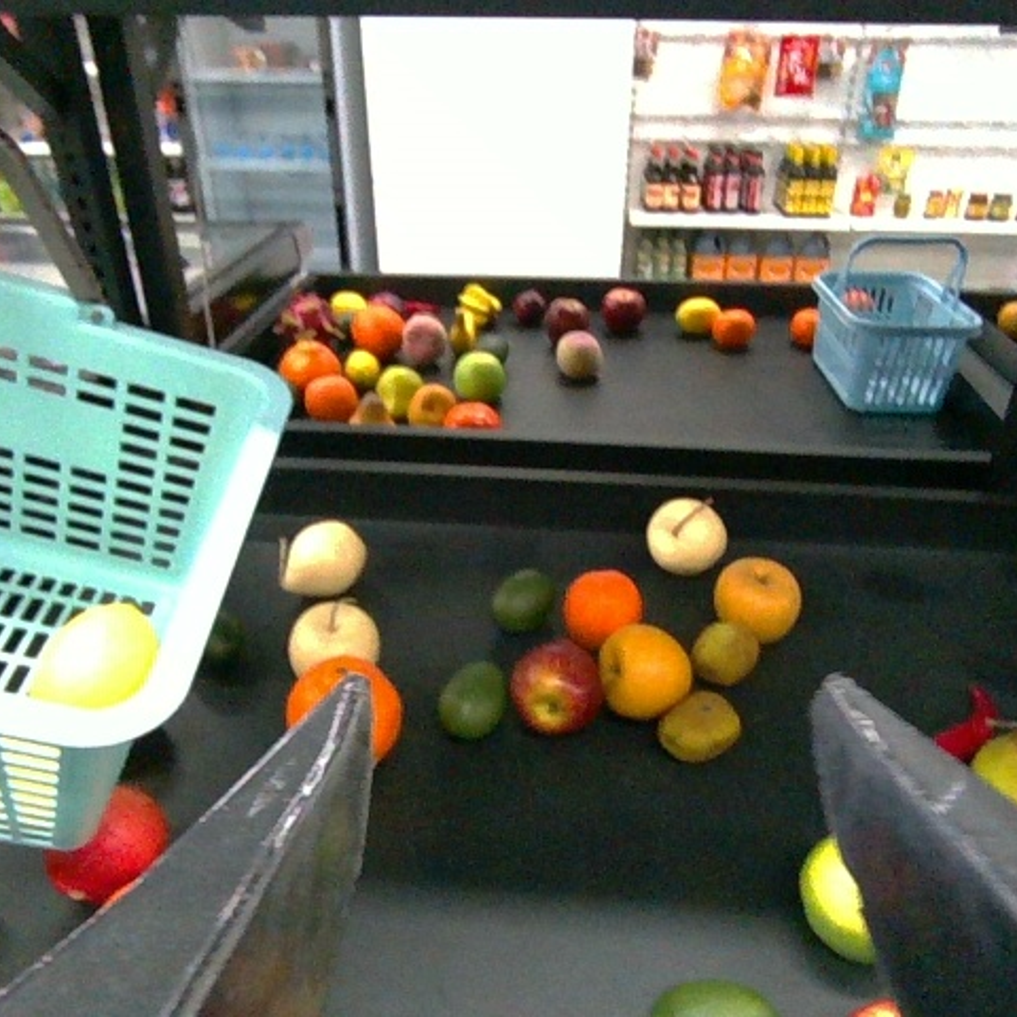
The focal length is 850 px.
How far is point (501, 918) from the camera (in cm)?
60.2
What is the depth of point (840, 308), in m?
1.388
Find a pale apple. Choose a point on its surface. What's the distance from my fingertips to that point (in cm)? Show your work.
Where the fingertips would meet: pixel (583, 707), depth ≈ 10.0 cm
Pale apple: pixel (687, 537), depth ≈ 94.0 cm
Ahead = object depth - fingertip depth = 94.0 - 10.0 = 84.0 cm
Right of the fingertips ≈ 18.1 cm
Down from the fingertips ≈ -0.1 cm
Total distance = √(ahead² + right² + down²) = √(84.0² + 18.1² + (-0.1)²) = 85.9 cm
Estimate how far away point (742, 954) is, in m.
0.581
